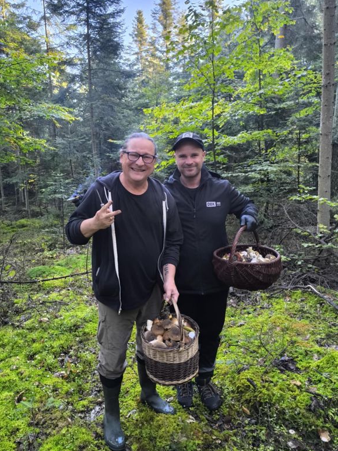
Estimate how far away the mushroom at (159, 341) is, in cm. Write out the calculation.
Edge pixels: (157, 336), (165, 348)
Physical span ≈ 10.1 cm
Apparent span = √((165 - 157)² + (348 - 336)²) = 14 px
Focal length ≈ 260 px
Distance from the camera = focal length · physical span / apparent span = 260 · 10.1 / 14 = 187.6 cm
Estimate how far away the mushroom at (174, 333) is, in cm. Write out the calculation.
Edge pixels: (175, 325), (175, 341)
Physical span ≈ 11.5 cm
Apparent span = 341 - 325 = 16 px
Distance from the camera = focal length · physical span / apparent span = 260 · 11.5 / 16 = 186.9 cm
